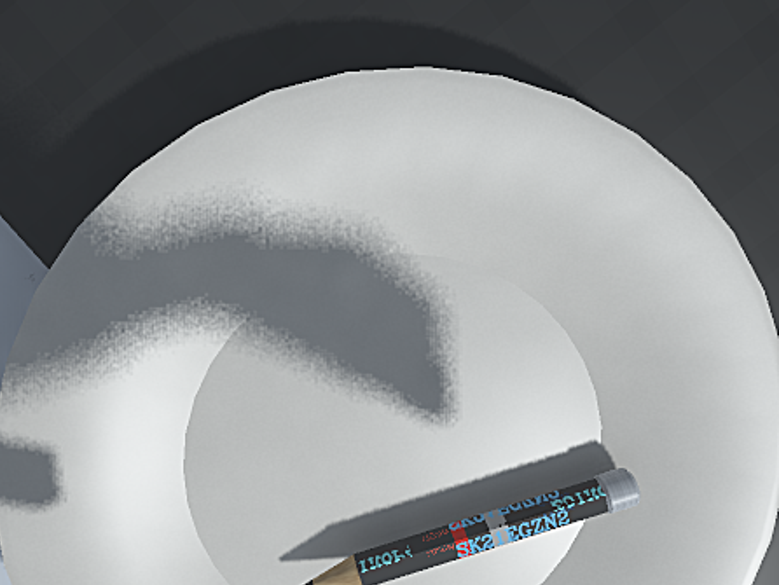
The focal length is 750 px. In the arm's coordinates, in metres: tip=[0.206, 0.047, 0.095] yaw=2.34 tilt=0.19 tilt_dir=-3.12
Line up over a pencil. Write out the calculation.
Pencil: at (481, 533)
Where the gripper would land: (365, 523)
Error right in the image ≈ 0.028 m
Error up in the image ≈ 0.003 m
Image right, in the arm's axes = (cos(yaw), sin(yaw)) = (cos(2.34), sin(2.34)) = (-0.696, 0.718)
Image up, in the arm's axes = (-sin(yaw), cos(yaw)) = (-0.718, -0.696)
Move = error right × image right + error up × image up = 0.028 × (-0.696, 0.718) + 0.003 × (-0.718, -0.696) = (-0.022, 0.018) m
New position = tip + move = (0.206, 0.047) + (-0.022, 0.018) = (0.184, 0.065) m
Length of the move = √((-0.022)² + 0.018²) = 0.028 m
Lined up already (within 0.02 m)? 0.028 ≥ 0.02, so no
